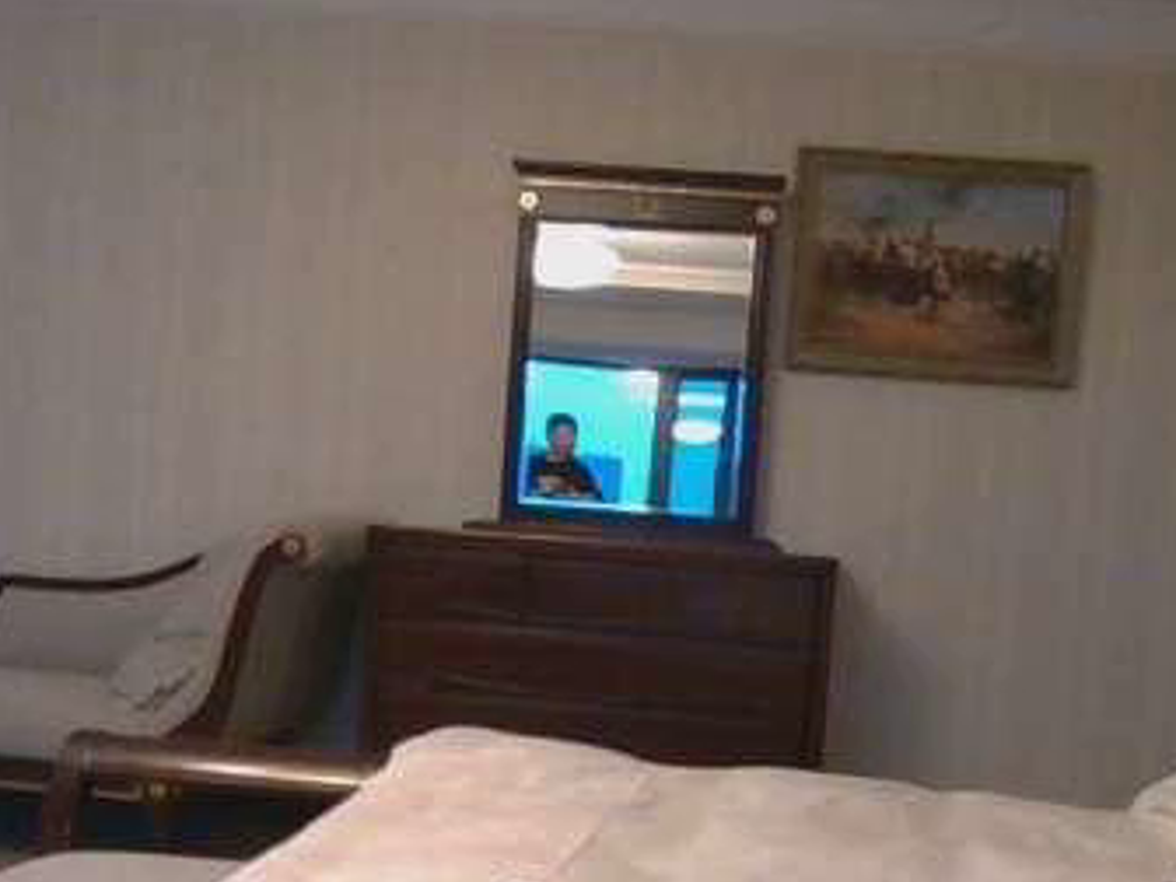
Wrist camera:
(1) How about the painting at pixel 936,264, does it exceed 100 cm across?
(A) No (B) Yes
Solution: A
